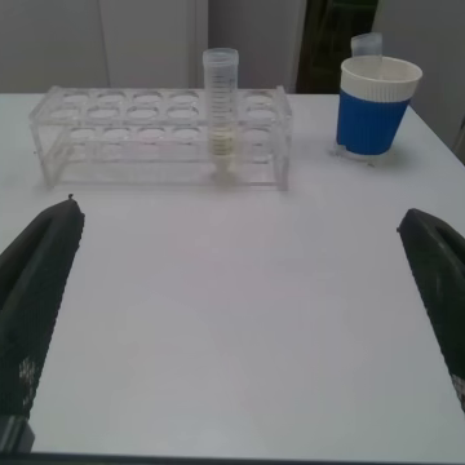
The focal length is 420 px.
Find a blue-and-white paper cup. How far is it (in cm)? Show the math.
Location: (377, 107)
Endpoints: (375, 156), (382, 57)
Apparent span = sqrt((382 - 375)^2 + (156 - 57)^2) = 99 px
Real span ≈ 10.3 cm
Depth = focal length * real span / apparent span = 420 * 10.3 / 99 = 43.7 cm
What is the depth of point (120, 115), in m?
0.40
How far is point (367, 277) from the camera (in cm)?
32.2
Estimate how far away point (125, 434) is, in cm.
23.2
